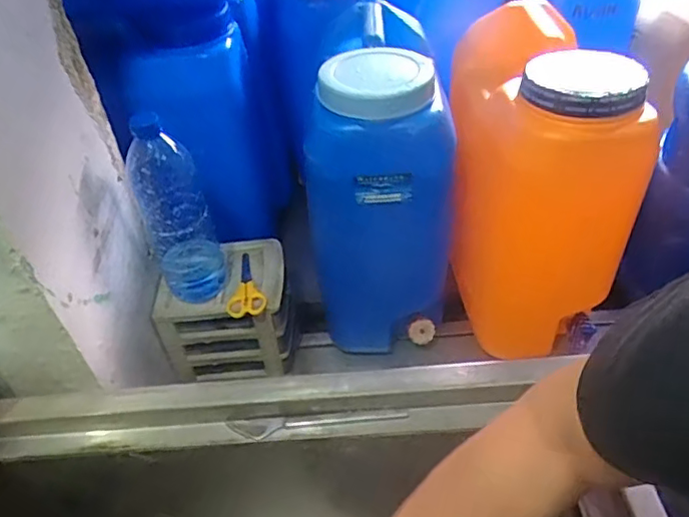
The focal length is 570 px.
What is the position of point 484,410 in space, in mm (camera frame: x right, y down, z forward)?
(129, 140, 530)

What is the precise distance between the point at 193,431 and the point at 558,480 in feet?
1.079

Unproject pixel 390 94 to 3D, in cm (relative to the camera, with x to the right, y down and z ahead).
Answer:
(4.7, -16.8, 58.9)

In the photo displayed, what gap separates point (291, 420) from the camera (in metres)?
0.540

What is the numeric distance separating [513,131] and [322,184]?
0.223 meters

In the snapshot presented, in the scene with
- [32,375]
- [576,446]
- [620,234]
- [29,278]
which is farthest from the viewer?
[620,234]

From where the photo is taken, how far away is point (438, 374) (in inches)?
20.99

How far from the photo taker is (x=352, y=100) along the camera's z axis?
23.51 inches

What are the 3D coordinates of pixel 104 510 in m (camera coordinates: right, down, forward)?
(-0.262, 0.275, 0.626)

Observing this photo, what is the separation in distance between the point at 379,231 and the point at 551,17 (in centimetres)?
36.1

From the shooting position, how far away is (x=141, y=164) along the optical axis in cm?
63.4

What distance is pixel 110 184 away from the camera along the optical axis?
669 millimetres

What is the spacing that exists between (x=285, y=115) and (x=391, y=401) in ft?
1.954

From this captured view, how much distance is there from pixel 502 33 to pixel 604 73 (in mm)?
145

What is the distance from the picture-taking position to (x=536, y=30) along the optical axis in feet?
2.424

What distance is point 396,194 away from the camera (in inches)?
25.41

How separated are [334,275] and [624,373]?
524 millimetres

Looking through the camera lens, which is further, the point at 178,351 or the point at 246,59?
the point at 246,59

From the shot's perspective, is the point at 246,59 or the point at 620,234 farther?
the point at 246,59

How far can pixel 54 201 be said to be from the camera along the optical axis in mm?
541

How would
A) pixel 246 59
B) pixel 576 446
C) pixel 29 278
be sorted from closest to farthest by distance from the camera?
pixel 576 446, pixel 29 278, pixel 246 59

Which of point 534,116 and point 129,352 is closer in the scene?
point 534,116

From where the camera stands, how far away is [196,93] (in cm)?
81.5
